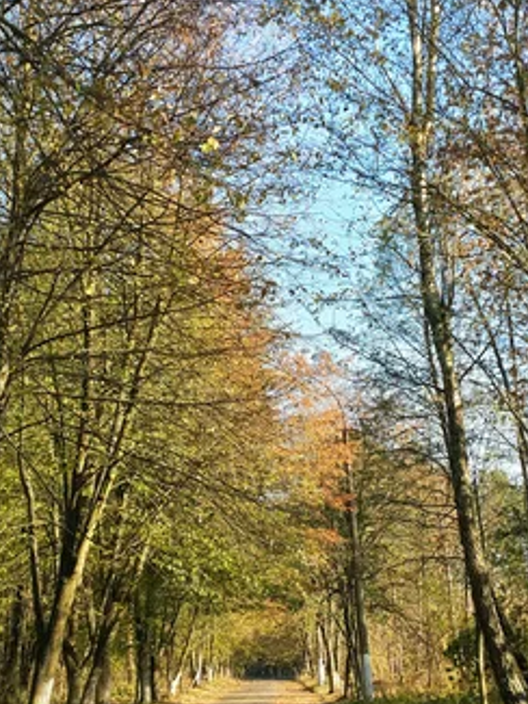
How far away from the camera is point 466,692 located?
2491cm

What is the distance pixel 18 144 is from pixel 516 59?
18.2 feet

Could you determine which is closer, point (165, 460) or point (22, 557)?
point (165, 460)

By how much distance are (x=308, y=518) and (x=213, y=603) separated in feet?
35.0

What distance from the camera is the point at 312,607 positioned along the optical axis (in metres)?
46.5

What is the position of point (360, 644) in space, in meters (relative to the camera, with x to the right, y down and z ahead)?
(2.85, 8.65, 30.78)

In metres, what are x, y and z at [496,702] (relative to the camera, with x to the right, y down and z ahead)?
(4.67, 7.04, 20.87)

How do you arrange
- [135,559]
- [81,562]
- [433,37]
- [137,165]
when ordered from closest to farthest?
[137,165], [433,37], [81,562], [135,559]

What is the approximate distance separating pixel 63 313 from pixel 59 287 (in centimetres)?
105

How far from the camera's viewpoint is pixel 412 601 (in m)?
41.9

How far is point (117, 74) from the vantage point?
820 cm

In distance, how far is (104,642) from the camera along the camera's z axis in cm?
2777

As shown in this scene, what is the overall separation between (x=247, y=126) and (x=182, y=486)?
22.6ft

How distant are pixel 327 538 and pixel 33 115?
22914 millimetres

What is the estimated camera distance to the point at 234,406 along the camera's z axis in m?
17.6

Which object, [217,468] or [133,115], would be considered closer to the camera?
[133,115]

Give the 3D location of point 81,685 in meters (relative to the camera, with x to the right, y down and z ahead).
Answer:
(-4.61, 8.40, 26.08)

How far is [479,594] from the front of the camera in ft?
50.4

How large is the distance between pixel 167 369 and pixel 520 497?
14.1m

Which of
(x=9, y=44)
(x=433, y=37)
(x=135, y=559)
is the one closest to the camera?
(x=9, y=44)

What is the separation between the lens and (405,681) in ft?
129

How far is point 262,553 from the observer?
17786mm
